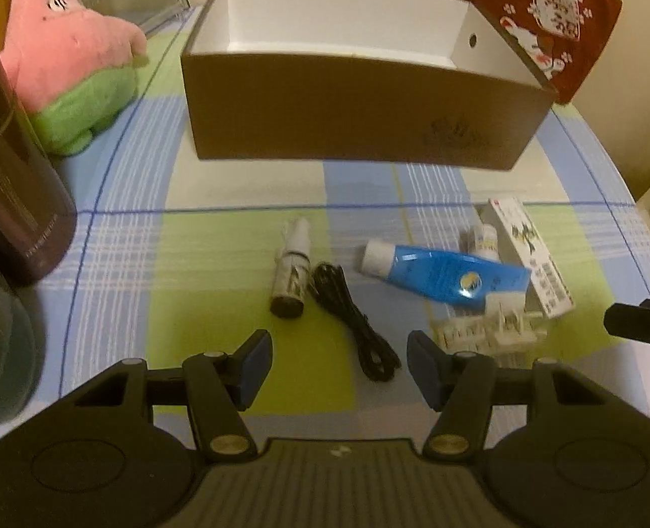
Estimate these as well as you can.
Q: Tell me the distance between the camera and pixel 532,184.
A: I'd estimate 37.9 centimetres.
Q: Is pixel 498,90 farther from the camera than pixel 44,395, or is it the other way around?
A: It would be pixel 498,90.
Q: How distant is pixel 429,323 from pixel 461,418?
A: I'd say 22.3 centimetres.
Q: What distance is pixel 429,323 from the camera at?
A: The depth is 28.4 centimetres.
Q: Between pixel 461,418 and pixel 603,21, which is further from where the shot was taken?
A: Probably pixel 603,21.
Q: distance between pixel 617,191 and pixel 44,395?
A: roughly 68.0 centimetres
